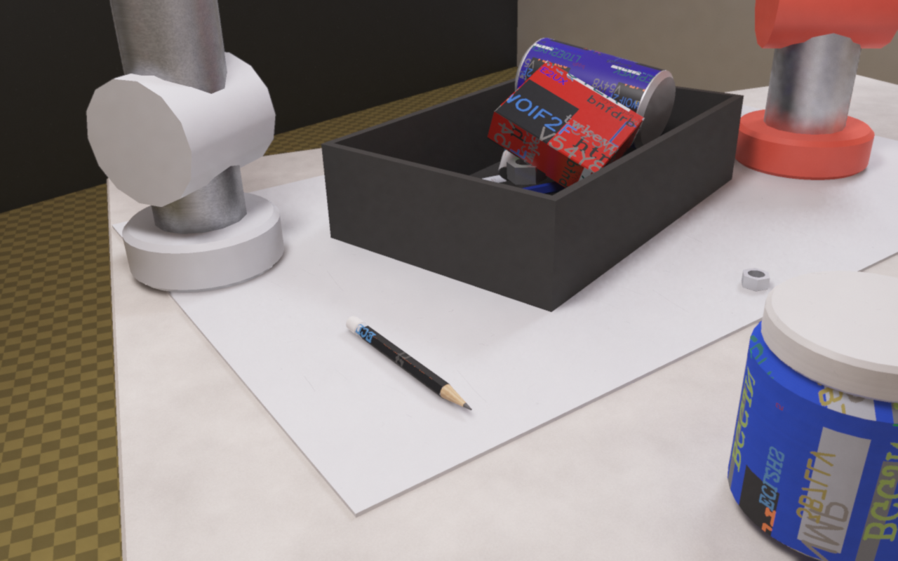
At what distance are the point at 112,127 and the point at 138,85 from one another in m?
0.040

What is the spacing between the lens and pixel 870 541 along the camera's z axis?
0.302 m

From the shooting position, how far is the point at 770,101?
72.2cm

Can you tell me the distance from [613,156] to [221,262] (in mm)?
281

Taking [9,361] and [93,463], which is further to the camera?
[9,361]

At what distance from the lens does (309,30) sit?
137.59 inches

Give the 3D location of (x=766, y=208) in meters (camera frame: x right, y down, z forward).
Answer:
(0.257, -0.058, 0.645)

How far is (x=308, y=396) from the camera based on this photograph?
1.398ft

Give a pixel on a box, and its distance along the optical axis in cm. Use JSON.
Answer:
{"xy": [563, 125], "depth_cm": 56.5}

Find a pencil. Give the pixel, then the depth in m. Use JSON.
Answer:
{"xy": [405, 361], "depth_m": 0.440}

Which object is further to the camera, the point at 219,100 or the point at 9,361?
the point at 9,361

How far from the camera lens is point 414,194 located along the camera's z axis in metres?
0.539

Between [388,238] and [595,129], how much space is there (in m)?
0.168

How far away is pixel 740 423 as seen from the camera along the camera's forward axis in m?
0.334

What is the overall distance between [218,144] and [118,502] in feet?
3.785

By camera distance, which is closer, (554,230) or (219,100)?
(554,230)

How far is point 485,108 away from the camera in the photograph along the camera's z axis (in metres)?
0.717

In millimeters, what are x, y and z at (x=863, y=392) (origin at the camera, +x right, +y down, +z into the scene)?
(146, 39, 280)

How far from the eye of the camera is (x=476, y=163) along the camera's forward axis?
2.390 feet
